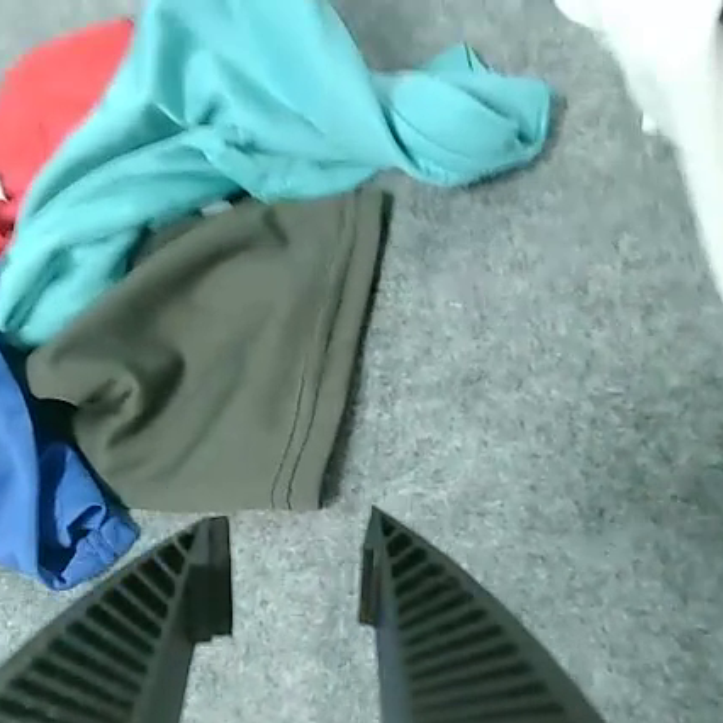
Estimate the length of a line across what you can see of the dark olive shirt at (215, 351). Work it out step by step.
Actual size ≈ 14.0 cm
Edges: (36, 351), (360, 351)
Apparent size = 360 − 36 = 324 px
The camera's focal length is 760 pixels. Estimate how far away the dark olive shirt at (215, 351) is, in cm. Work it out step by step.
Depth = focal length × actual size / apparent size = 760 × 14.0 / 324 = 32.8 cm
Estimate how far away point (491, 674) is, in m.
0.09
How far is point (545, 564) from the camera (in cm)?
26.4
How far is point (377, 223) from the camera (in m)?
0.32
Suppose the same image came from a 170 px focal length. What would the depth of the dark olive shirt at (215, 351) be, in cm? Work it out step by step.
Depth = focal length × actual size / apparent size = 170 × 14.0 / 324 = 7.3 cm
